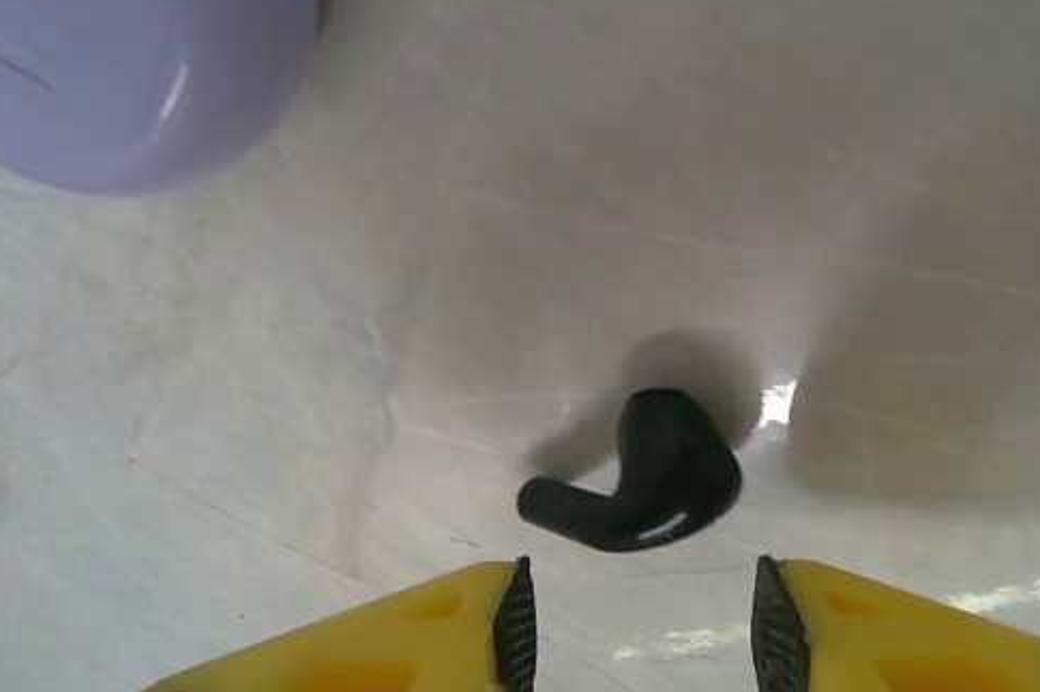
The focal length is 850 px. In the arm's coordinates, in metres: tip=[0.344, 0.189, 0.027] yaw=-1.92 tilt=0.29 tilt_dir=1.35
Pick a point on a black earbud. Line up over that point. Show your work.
Black earbud: pixel (678, 470)
Spot straight below the gripper: (652, 574)
Error right in the picture ≈ 0.002 m
Error up in the picture ≈ 0.014 m
Picture right, in the arm's axes = (cos(yaw), sin(yaw)) = (cos(-1.92), sin(-1.92)) = (-0.342, -0.940)
Picture up, in the arm's axes = (-sin(yaw), cos(yaw)) = (0.940, -0.342)
Move = error right × picture right + error up × picture up = 0.002 × (-0.342, -0.940) + 0.014 × (0.940, -0.342) = (0.012, -0.007) m
Target = tip + move = (0.344, 0.189) + (0.012, -0.007) = (0.356, 0.182) m
Distance to move = √(0.012² + (-0.007)²) = 0.014 m
Lined up to begin with (within 0.02 m)? 0.014 < 0.02, so yes
